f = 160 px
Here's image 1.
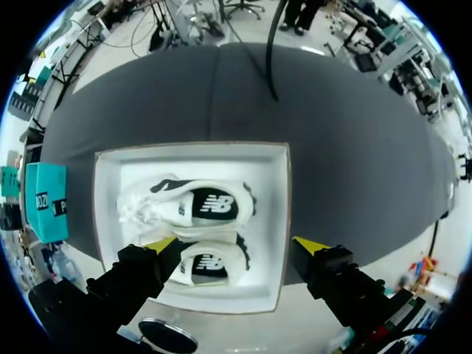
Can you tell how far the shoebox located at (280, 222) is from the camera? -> 8.9 in.
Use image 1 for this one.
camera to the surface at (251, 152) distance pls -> 10.2 in.
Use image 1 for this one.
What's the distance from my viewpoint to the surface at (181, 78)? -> 13.2 in.
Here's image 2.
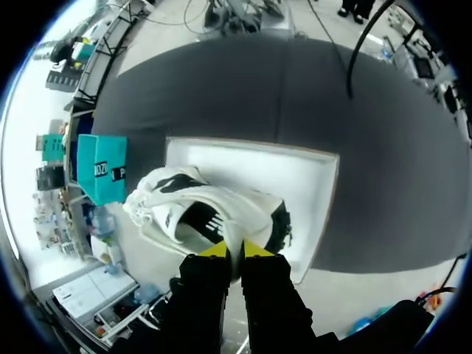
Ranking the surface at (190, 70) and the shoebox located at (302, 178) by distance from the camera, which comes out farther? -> The surface at (190, 70).
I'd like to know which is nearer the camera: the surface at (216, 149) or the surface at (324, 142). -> The surface at (324, 142).
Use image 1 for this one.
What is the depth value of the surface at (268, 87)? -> 13.1 in.
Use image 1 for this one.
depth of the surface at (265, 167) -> 12.3 in.
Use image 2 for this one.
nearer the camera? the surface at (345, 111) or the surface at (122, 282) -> The surface at (345, 111).
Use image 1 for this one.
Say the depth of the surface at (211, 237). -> 9.9 in.
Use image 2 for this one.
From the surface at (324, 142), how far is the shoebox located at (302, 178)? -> 4.1 in.
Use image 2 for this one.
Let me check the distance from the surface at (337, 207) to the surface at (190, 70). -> 24.0 in.
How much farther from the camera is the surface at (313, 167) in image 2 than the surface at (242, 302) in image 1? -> 5.1 in.
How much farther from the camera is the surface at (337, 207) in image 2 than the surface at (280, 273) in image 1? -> 4.7 in.
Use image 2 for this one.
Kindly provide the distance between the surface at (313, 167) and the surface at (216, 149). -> 10.0 in.
